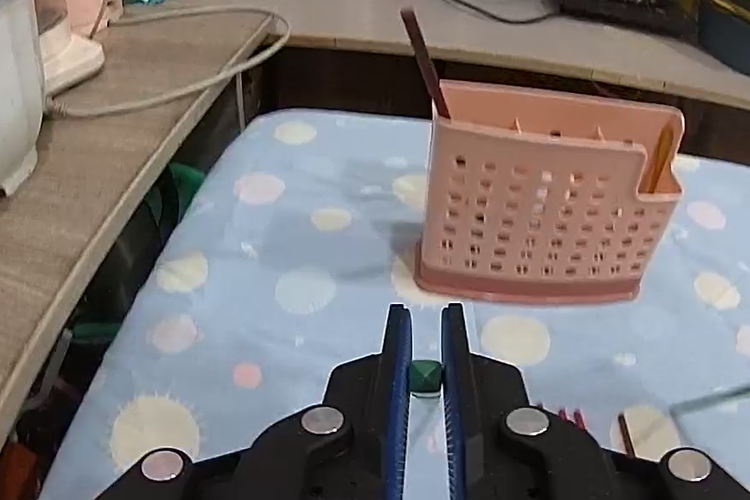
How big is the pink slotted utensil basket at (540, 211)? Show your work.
Physical size: about 15.9 cm
Edge pixels: (540, 303), (564, 93)
Size in pixels = sqrt((564 - 540)^2 + (303 - 93)^2) = 211 px
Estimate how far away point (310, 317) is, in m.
0.36
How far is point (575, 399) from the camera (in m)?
0.32
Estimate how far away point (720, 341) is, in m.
0.36
